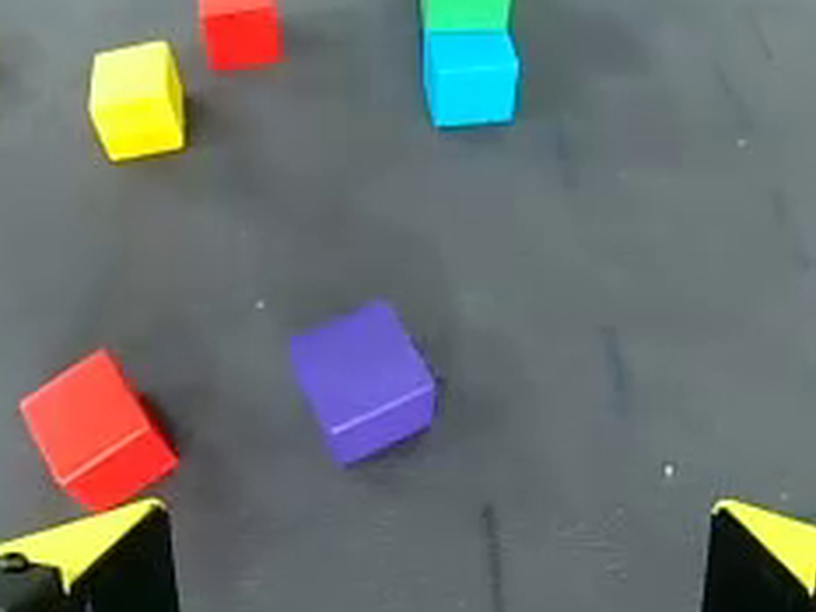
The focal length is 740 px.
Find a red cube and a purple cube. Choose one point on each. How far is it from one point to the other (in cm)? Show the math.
Red cube: at (99, 438), depth ~ 17.1 cm
Purple cube: at (369, 386), depth ~ 18.6 cm
Difference in the image plane ~ 7.2 cm
Depth difference = 18.6 - 17.1 = 1.5 cm
Total distance = sqrt(difference in the image plane**2 + depth difference**2) = sqrt(7.2**2 + 1.5**2) = 7.4 cm
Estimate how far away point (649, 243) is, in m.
0.254
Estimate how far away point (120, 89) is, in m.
0.241
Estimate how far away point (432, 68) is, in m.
0.268
